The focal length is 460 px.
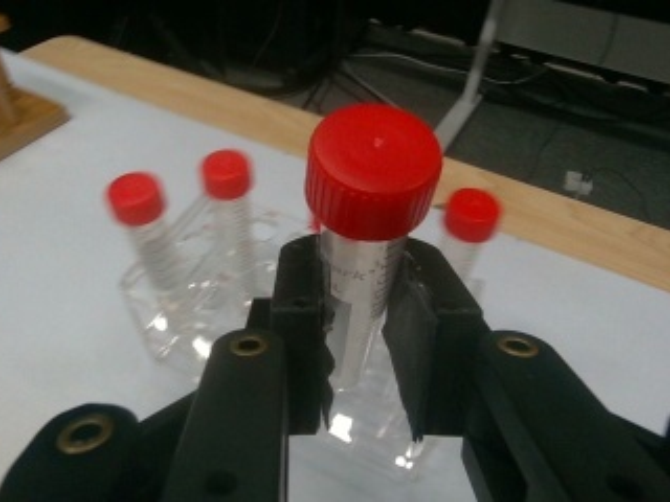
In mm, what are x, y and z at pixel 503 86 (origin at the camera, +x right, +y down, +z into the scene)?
(635, -623, 1752)

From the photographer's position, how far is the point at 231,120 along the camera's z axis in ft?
1.51

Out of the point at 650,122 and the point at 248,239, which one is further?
the point at 650,122

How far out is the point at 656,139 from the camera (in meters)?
1.60

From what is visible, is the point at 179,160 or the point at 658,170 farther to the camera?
the point at 658,170

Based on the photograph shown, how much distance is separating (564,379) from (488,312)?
245 mm

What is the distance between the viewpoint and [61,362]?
0.825ft

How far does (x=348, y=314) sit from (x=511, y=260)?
269 mm

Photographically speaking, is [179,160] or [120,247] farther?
[179,160]

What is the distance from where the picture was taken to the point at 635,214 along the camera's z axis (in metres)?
1.32

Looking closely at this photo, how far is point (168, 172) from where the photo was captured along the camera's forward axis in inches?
14.53

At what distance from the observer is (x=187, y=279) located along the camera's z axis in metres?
0.21

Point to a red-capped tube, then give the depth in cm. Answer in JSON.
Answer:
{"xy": [367, 222], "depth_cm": 6.2}

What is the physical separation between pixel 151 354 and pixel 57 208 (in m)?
0.17

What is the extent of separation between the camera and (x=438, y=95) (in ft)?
5.62

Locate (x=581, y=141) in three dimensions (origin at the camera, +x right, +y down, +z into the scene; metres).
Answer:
(0.823, -0.369, 1.565)

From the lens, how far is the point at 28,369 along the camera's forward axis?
0.25m

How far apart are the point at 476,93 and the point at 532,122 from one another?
0.23 meters
